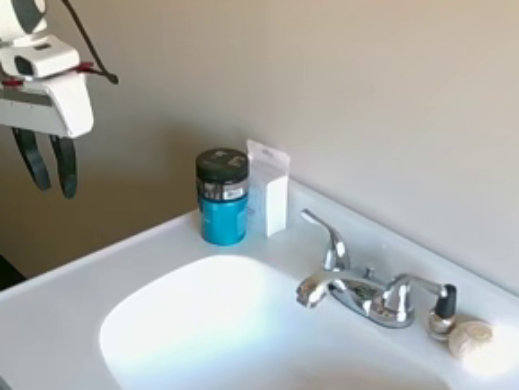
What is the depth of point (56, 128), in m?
0.89
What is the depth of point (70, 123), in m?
0.87
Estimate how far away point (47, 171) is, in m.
1.00
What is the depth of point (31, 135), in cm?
96.9
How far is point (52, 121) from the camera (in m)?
0.89
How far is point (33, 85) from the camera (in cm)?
86.3
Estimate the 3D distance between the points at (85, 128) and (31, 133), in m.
0.13
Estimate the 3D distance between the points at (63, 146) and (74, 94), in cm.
9.0
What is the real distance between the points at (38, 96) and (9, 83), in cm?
4.2
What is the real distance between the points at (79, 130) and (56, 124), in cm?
3.3
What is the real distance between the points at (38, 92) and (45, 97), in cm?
1.4
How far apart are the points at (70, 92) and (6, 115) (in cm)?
14.9
